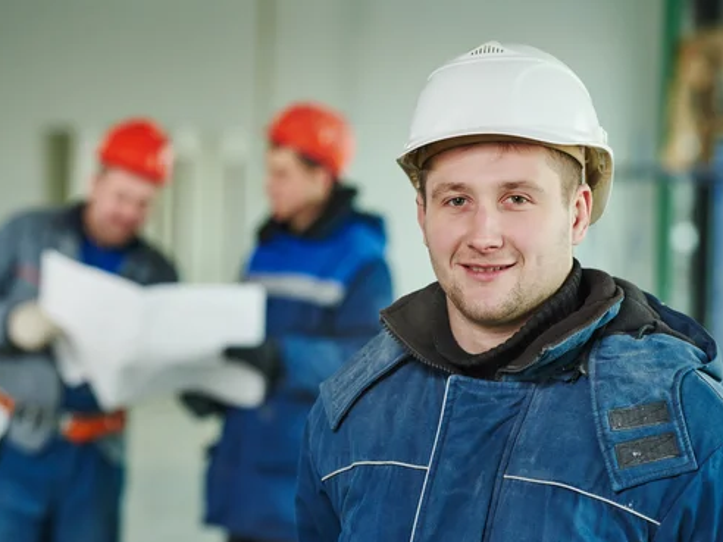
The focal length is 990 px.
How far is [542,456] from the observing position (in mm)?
1266

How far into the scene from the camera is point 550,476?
1.25 metres

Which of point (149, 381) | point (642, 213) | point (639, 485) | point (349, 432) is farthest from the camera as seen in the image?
point (642, 213)

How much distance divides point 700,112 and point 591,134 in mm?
5206

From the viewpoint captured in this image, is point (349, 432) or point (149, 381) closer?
point (349, 432)

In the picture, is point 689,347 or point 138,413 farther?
point 138,413

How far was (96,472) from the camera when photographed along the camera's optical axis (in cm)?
301

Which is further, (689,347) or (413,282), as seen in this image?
(413,282)

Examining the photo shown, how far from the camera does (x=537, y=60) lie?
4.55 ft

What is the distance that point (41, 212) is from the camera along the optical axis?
3.08 m

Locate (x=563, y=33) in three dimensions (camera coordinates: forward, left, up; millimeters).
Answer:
(7466, -1513, 1783)

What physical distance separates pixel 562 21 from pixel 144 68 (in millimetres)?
3392

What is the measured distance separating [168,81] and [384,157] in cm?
196

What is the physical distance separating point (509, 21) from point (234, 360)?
17.7ft

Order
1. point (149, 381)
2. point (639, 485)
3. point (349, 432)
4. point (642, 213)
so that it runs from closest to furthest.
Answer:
point (639, 485) < point (349, 432) < point (149, 381) < point (642, 213)

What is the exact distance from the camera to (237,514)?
2.90 m

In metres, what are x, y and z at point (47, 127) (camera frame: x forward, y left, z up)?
(8.41, 2.68, 1.23)

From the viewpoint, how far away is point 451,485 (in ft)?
4.29

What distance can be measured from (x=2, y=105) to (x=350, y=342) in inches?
256

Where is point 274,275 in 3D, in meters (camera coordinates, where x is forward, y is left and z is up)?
(2.96, 0.26, -0.01)

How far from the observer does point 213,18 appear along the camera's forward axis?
811 cm

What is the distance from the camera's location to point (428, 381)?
144cm

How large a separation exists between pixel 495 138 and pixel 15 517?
212cm
